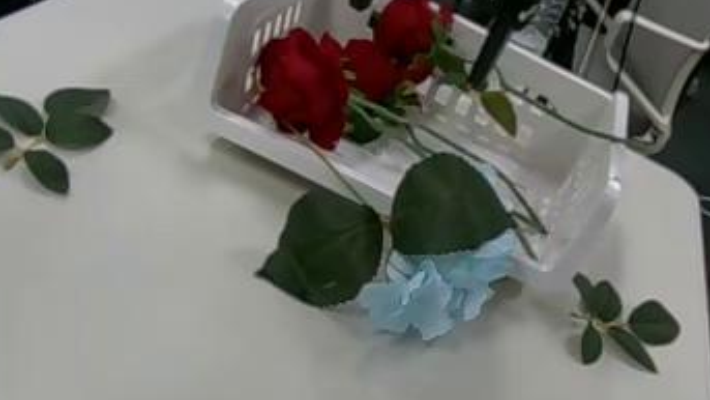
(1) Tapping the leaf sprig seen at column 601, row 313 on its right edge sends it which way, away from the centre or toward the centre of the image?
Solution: toward the centre
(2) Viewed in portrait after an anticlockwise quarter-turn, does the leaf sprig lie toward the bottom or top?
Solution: top
